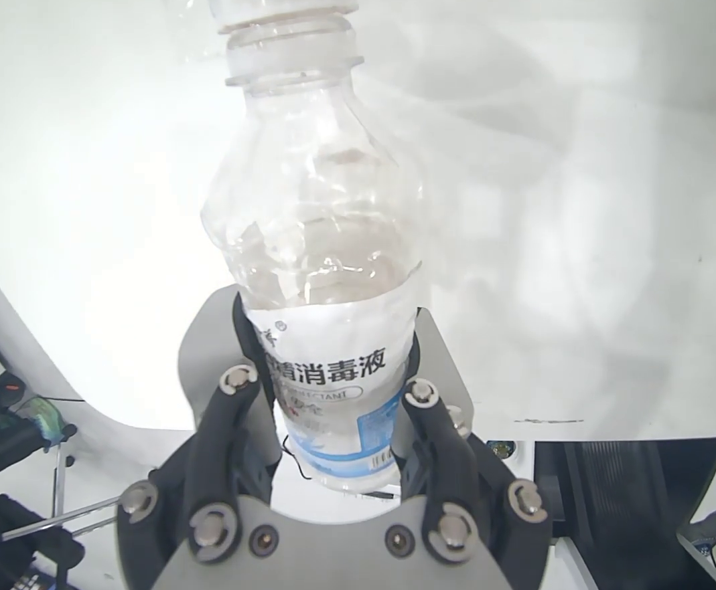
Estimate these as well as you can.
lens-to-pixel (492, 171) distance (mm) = 134
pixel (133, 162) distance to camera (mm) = 150
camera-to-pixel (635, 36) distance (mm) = 106
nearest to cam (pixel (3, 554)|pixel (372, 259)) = pixel (372, 259)
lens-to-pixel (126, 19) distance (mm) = 122
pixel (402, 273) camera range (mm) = 86
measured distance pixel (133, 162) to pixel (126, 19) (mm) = 58
